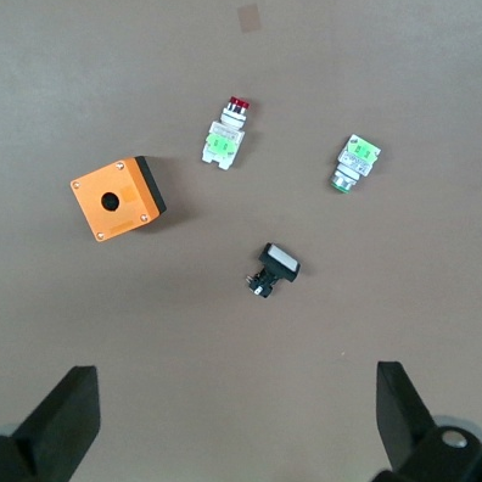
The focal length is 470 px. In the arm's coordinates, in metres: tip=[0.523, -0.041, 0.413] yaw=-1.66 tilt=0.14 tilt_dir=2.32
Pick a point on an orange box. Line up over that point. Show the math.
Orange box: pixel (118, 197)
Where the gripper would land: (293, 182)
Error right in the image ≈ -0.193 m
Error up in the image ≈ -0.006 m
Image right, in the arm's axes = (cos(yaw), sin(yaw)) = (cos(-1.66), sin(-1.66)) = (-0.089, -0.996)
Image up, in the arm's axes = (-sin(yaw), cos(yaw)) = (0.996, -0.089)
Move = error right × image right + error up × image up = -0.193 × (-0.089, -0.996) + (-0.006) × (0.996, -0.089) = (0.011, 0.193) m
Target = tip + move = (0.523, -0.041) + (0.011, 0.193) = (0.534, 0.152) m
Distance to move = √(0.011² + 0.193²) = 0.193 m
Already lined up (within 0.02 m)? 0.193 ≥ 0.02, so no
